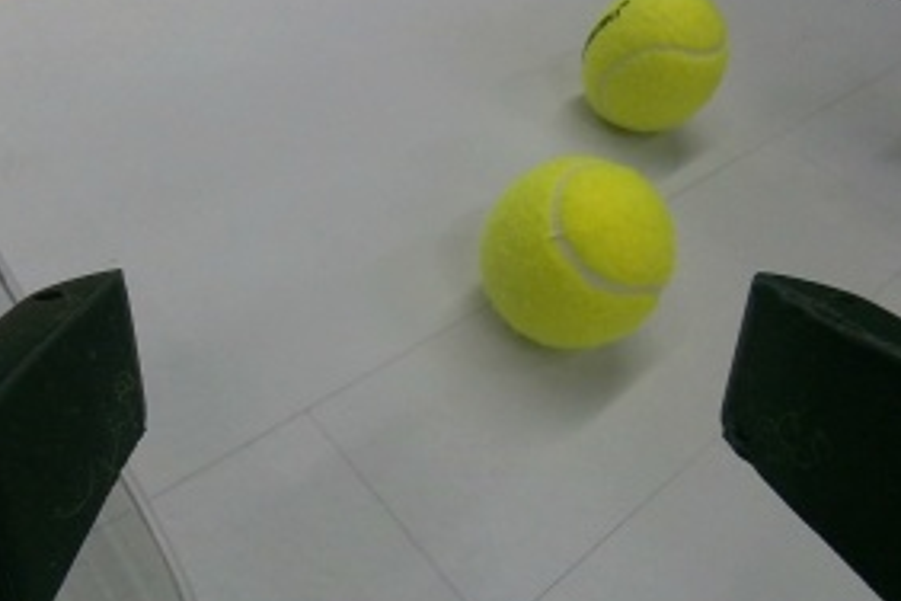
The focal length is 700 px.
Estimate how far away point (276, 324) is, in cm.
24.9
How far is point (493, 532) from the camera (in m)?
0.21
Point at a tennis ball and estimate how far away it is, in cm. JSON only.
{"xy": [579, 244], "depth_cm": 21.5}
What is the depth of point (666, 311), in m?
0.28
